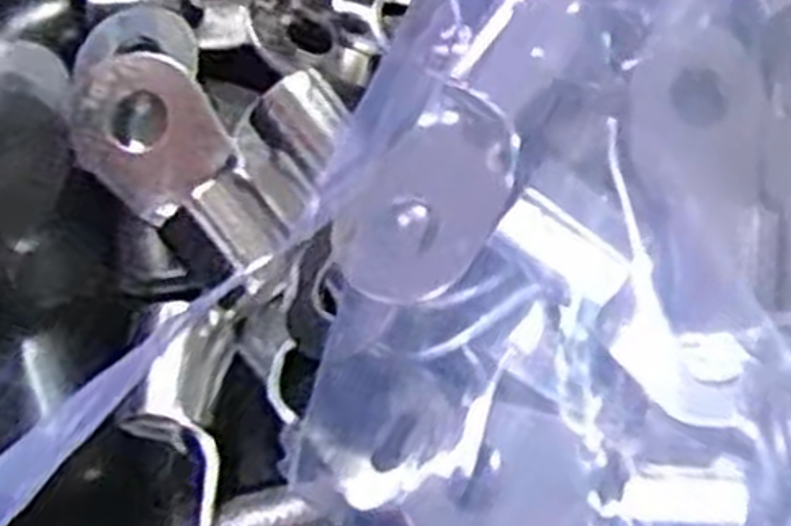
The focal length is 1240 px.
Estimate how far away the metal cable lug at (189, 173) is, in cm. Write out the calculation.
Endpoints: (115, 54), (240, 269)
Physical size ≈ 4.3 cm
Size in pixels = sqrt((240 - 115)^2 + (269 - 54)^2) = 249 px
Depth = focal length * physical size / size in pixels = 1240 * 4.3 / 249 = 21.4 cm
